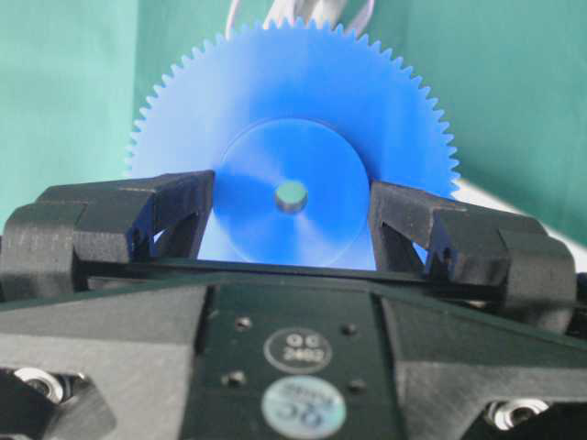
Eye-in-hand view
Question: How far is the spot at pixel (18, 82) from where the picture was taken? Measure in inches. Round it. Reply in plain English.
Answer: Relative to the camera, the spot at pixel (18, 82) sits at a depth of 12in.

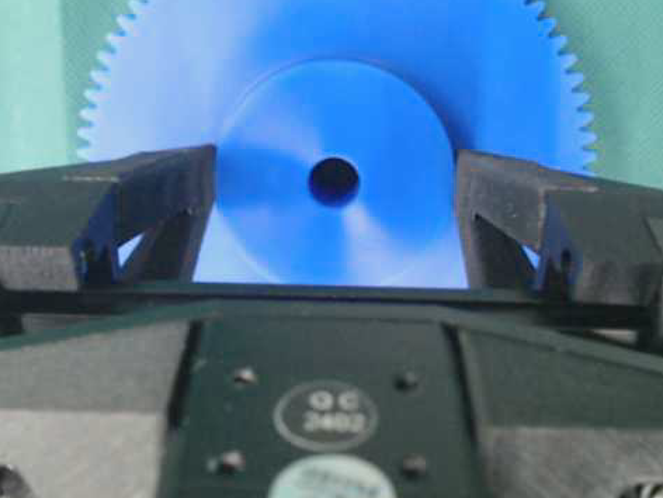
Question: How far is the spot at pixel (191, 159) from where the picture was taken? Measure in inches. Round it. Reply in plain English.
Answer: Relative to the camera, the spot at pixel (191, 159) sits at a depth of 7in.

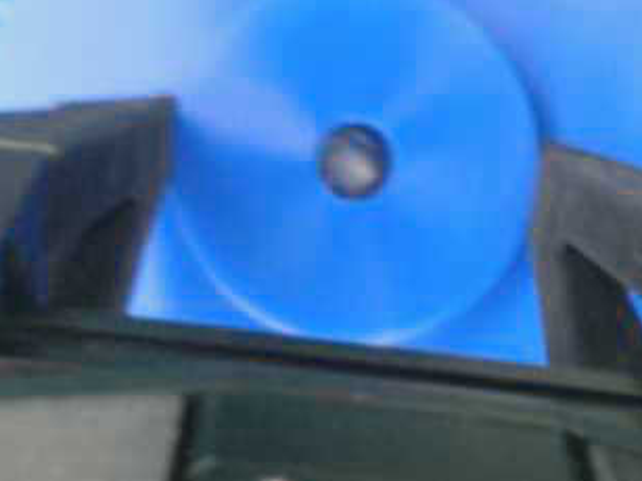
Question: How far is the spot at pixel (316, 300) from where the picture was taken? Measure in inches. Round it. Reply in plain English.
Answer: Relative to the camera, the spot at pixel (316, 300) sits at a depth of 7in.

